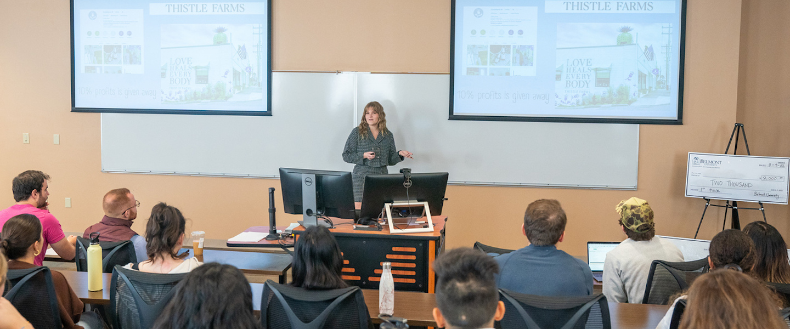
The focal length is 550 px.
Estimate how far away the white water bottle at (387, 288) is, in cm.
215.0
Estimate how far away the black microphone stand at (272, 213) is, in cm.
347.5
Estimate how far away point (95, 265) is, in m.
2.359
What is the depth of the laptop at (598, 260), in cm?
345.7
